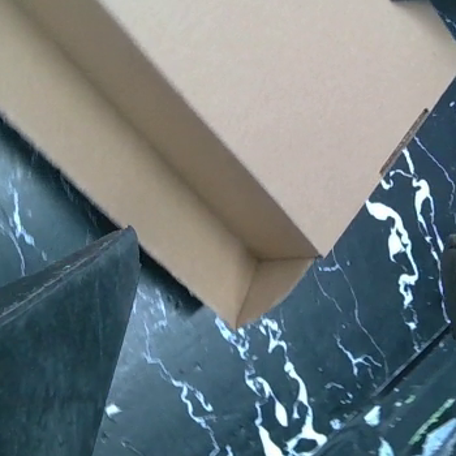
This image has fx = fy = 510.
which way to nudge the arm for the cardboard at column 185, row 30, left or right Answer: left
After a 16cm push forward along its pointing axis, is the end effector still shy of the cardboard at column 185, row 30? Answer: no
